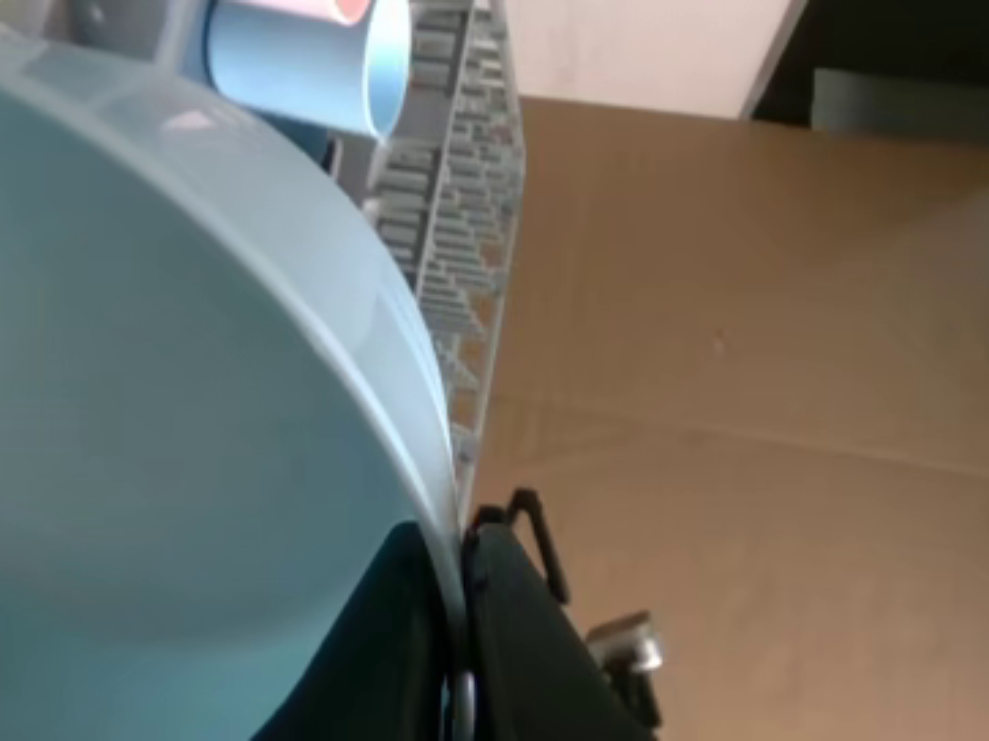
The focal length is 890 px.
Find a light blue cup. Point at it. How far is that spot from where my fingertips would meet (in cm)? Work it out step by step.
Where the fingertips would meet: at (433, 566), depth ~ 9.5 cm
Light blue cup: at (317, 72), depth ~ 40.0 cm
Forward = object depth - fingertip depth = 40.0 - 9.5 = 30.5 cm
Right of the fingertips ~ -5.6 cm
Down from the fingertips ~ -11.5 cm
Total distance = sqrt(forward**2 + right**2 + down**2) = sqrt(30.5**2 + (-5.6)**2 + (-11.5)**2) = 33.1 cm
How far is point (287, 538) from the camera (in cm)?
14.4
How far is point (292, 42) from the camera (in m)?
0.401
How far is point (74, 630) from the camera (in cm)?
15.2
